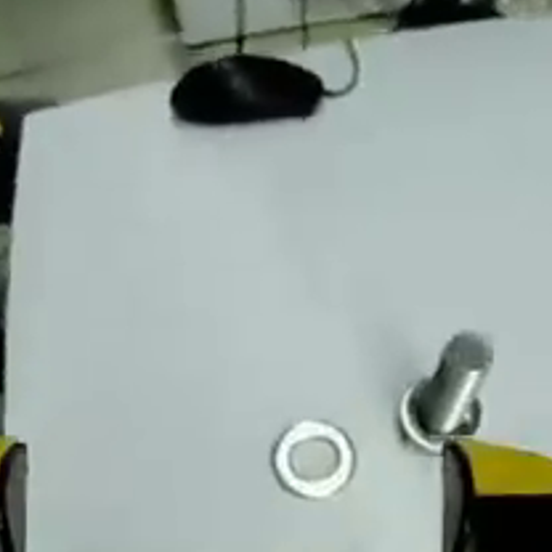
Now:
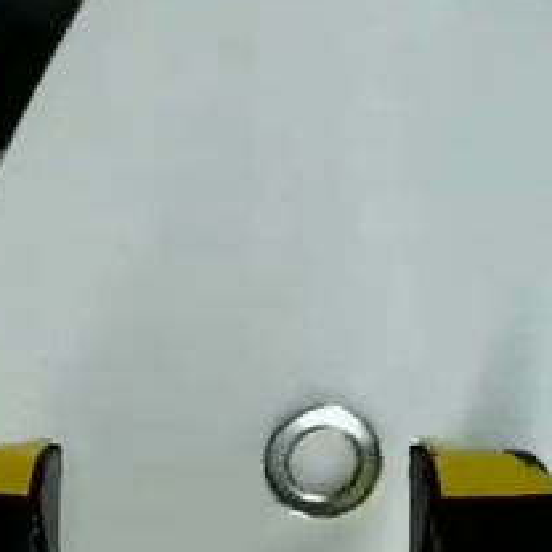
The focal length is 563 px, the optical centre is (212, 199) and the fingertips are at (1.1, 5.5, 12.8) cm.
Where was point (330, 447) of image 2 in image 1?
[316, 448]
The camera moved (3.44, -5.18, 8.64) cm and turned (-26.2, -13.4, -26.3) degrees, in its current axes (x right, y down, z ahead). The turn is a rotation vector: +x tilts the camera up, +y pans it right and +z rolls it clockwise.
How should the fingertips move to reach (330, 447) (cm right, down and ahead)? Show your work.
Match in image 1: (316, 448)
Lens distortion: large, but it mostly cancels out here
Without the rotation = (316, 448) rotated by (26.2, 13.4, 26.3) degrees = (378, 236)
Parallax in y = 236 - 447 = -211 px
Pixels from centre = 236 - 199 = 37 px
Depth = (focal length · move down - pixels from centre · move ahead) / parallax = (563 · (-5.18) - 37 · 8.64) / (-211) = (-2916.34 - 319.68) / (-211) = -3236.02 / (-211) = 15.3 cm
Right of the camera ≈ 3.5 cm
Down from the camera ≈ 7.4 cm
Offset = (right, down, depth) - fingertips = (3.5, 7.4, 15.3) - (1.1, 5.5, 12.8) = (2.4, 1.9, 2.5) cm
Between the fingers? no
